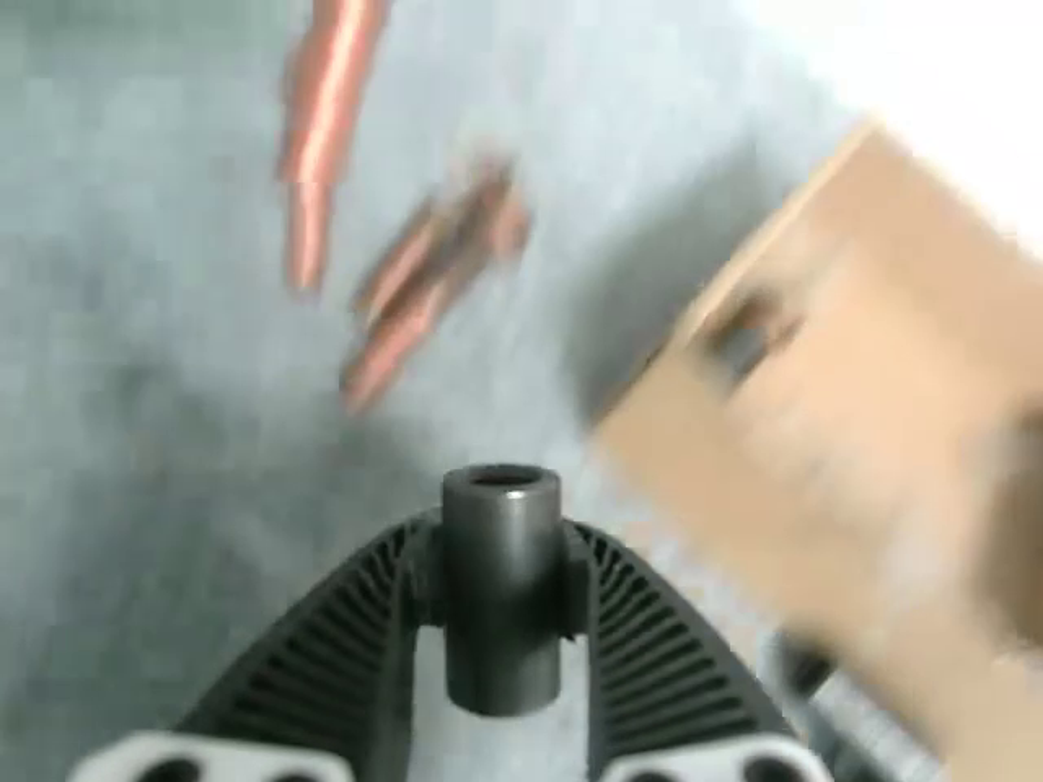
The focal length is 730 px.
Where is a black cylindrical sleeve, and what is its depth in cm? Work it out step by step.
Position in the image: (497, 611)
Endpoints: (501, 466), (508, 715)
Span in pixels = sqrt((508 - 501)^2 + (715 - 466)^2) = 249 px
Real span ≈ 3.9 cm
Distance from the camera = focal length * real span / span in pixels = 730 * 3.9 / 249 = 11.4 cm
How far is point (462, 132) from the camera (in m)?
0.252
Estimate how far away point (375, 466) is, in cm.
17.6
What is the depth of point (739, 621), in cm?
20.0
